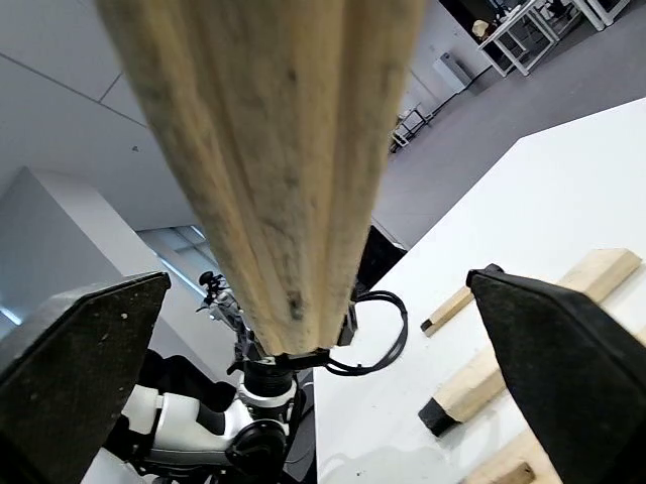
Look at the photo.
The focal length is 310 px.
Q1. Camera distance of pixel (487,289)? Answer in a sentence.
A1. The distance between the camera and pixel (487,289) comes out to 8.5 cm.

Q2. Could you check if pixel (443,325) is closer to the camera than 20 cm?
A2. no

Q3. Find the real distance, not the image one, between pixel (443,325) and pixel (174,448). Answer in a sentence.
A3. The actual distance between pixel (443,325) and pixel (174,448) is close to 36.3 cm.

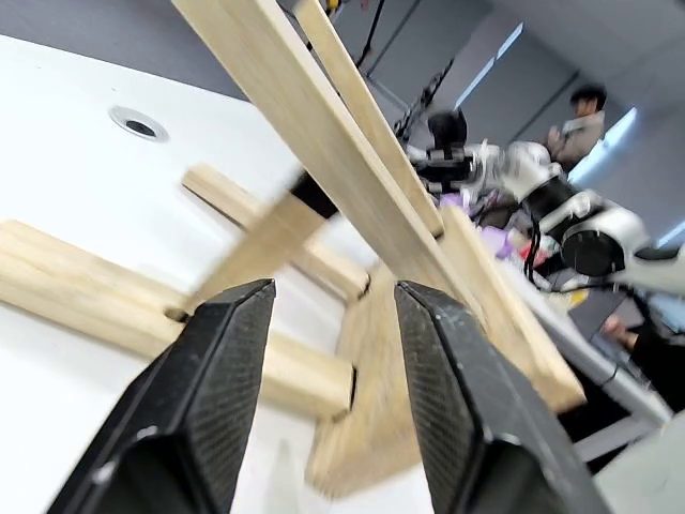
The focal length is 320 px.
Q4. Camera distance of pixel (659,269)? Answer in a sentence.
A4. The distance between the camera and pixel (659,269) comes out to 36.1 cm.

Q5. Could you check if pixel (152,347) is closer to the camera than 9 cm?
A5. no

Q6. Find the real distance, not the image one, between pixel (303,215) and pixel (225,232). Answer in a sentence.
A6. The actual distance between pixel (303,215) and pixel (225,232) is close to 20.9 cm.

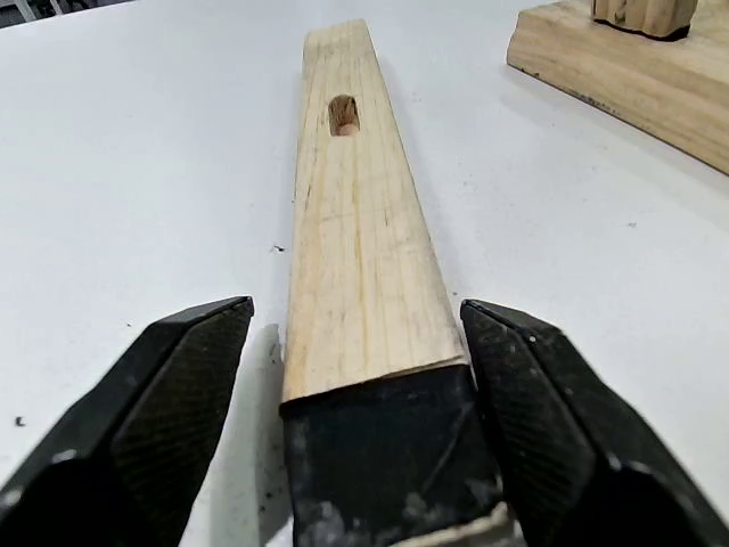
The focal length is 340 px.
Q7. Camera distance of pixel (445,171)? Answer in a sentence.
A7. The distance between the camera and pixel (445,171) comes out to 15.5 cm.

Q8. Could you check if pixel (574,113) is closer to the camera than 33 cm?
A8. yes

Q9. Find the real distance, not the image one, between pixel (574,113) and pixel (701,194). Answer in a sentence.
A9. The actual distance between pixel (574,113) and pixel (701,194) is close to 7.1 cm.

